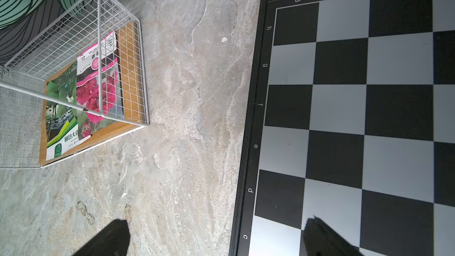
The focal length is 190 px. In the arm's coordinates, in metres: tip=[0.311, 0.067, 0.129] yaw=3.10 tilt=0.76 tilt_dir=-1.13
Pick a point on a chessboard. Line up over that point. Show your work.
Chessboard: pixel (357, 140)
Where the gripper would land: (252, 197)
Offset right in the picture ≈ 0.089 m
Offset up in the picture ≈ 0.049 m
Picture right, in the arm's axes = (cos(yaw), sin(yaw)) = (cos(3.10), sin(3.10)) = (-0.999, 0.042)
Picture up, in the arm's axes = (-sin(yaw), cos(yaw)) = (-0.042, -0.999)
Move = offset right · picture right + offset up · picture up = 0.089 · (-0.999, 0.042) + 0.049 · (-0.042, -0.999) = (-0.091, -0.045) m
Target = tip + move = (0.311, 0.067) + (-0.091, -0.045) = (0.220, 0.022) m
Length of the move = √((-0.091)² + (-0.045)²) = 0.102 m
Lined up to begin with (within 0.02 m)? 0.102 ≥ 0.02, so no
